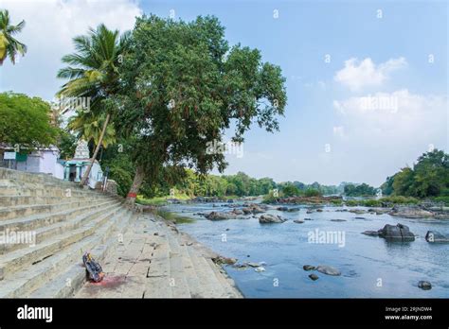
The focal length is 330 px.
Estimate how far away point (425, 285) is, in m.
8.945
